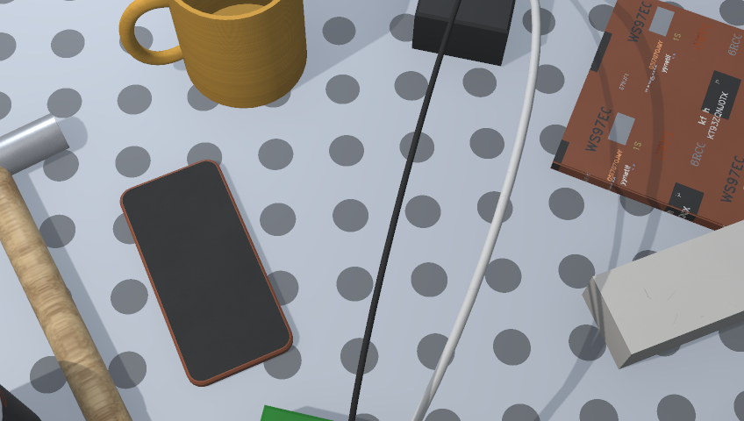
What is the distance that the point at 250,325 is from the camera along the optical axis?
2.267ft

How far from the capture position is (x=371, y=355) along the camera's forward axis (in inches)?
27.27

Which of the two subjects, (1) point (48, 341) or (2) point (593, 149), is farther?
(2) point (593, 149)

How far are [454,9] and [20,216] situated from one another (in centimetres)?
31.5

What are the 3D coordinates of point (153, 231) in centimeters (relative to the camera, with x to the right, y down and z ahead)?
(-14.7, 1.4, 71.6)

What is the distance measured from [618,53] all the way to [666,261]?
0.173 metres

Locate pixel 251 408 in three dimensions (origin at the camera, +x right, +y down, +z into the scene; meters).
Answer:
(-0.076, 0.125, 0.678)

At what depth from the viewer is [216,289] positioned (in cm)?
70.0

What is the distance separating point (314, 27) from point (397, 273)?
0.202 meters

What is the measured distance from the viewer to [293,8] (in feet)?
2.275

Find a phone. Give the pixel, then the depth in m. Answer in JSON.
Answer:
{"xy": [205, 273], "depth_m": 0.705}

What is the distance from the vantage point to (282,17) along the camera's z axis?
0.687 metres

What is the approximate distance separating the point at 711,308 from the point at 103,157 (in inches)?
16.53

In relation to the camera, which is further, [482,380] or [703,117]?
[703,117]

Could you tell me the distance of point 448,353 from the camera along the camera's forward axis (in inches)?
21.98

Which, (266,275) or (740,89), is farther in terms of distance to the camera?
(740,89)

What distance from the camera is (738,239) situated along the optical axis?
0.691 metres

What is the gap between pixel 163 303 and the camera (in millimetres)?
696
